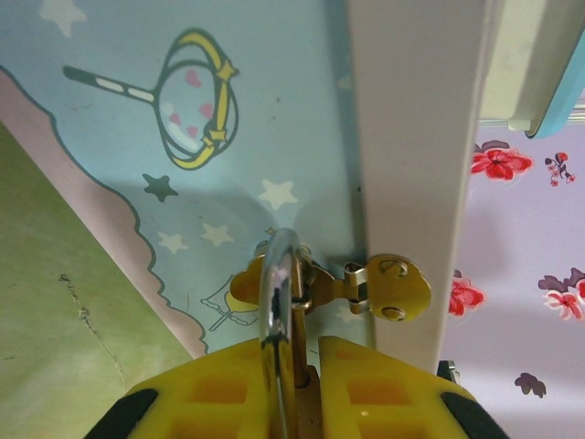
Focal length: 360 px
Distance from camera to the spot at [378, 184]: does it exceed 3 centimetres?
Yep.
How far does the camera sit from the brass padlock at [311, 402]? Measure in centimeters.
~7.8 centimetres.
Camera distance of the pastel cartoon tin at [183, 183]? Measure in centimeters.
~7.3 centimetres.
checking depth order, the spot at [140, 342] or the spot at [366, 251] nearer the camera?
The spot at [366, 251].
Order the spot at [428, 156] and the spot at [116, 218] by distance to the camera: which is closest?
The spot at [428, 156].
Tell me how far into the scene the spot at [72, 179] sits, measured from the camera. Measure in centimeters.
~7.8 centimetres.
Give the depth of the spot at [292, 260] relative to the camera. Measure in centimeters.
~7.1 centimetres.
